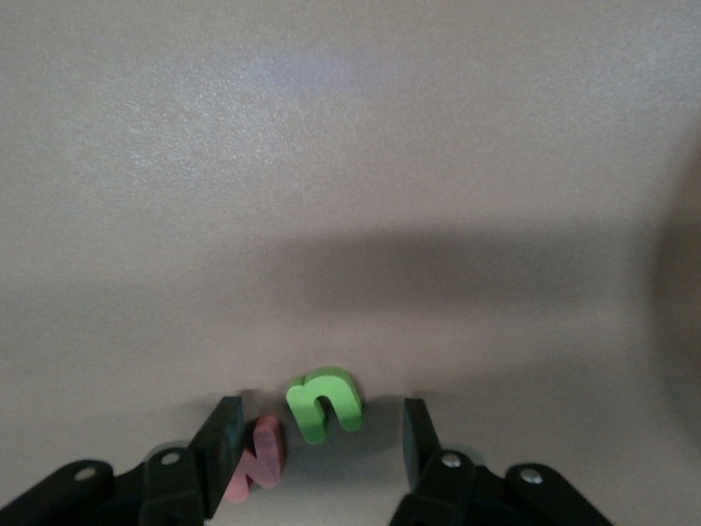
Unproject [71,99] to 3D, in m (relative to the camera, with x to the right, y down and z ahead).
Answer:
(-0.098, -0.058, 0.146)

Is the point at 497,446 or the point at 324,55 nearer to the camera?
the point at 324,55

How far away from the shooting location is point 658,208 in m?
0.148

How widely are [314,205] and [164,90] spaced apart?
6.5cm

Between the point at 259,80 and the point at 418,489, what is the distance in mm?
133

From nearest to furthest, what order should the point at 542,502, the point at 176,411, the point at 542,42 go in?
the point at 542,502 < the point at 542,42 < the point at 176,411

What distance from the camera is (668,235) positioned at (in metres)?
0.150

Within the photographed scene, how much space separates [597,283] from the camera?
0.153m

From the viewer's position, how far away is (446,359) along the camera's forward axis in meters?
0.158

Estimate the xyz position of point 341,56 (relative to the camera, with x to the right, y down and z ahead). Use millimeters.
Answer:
(-4, -70, 142)

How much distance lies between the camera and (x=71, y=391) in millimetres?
162

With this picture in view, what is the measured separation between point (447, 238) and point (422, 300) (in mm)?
24

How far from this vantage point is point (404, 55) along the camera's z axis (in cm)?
14.2

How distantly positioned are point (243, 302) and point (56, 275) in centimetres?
7.0

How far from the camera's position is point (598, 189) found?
14.8 cm

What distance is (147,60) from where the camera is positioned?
0.144 m

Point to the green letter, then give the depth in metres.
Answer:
(325,384), 0.153 metres
